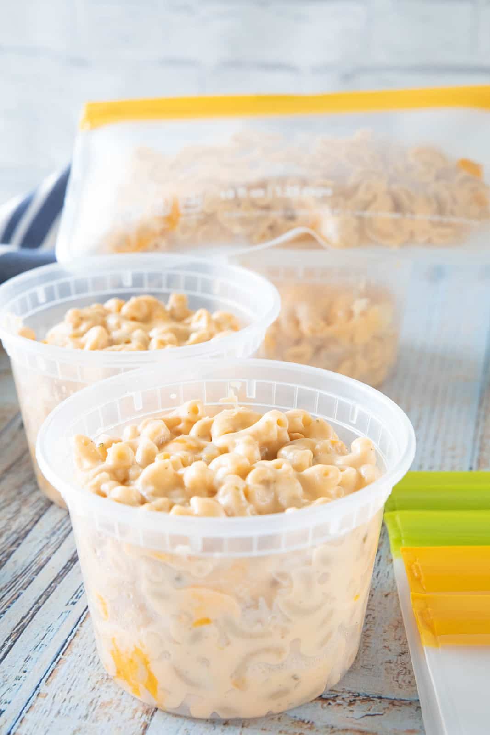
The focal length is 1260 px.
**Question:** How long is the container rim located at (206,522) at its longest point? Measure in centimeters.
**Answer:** In the real world, the longest dimension of the container rim located at (206,522) is about 11.5cm.

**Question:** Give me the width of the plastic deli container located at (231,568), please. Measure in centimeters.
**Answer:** A gripper closing on the plastic deli container located at (231,568) needs an opening of about 10.9cm.

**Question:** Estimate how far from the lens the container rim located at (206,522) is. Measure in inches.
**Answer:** Along the camera's viewing axis, the container rim located at (206,522) is 14.4in out.

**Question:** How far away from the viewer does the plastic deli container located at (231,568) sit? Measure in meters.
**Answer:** Seen from the camera, the plastic deli container located at (231,568) lies at a depth of 0.373m.

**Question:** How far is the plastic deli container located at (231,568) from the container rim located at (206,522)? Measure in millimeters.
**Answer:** The estimated distance from the container rim located at (206,522) to the plastic deli container located at (231,568) is 17mm.

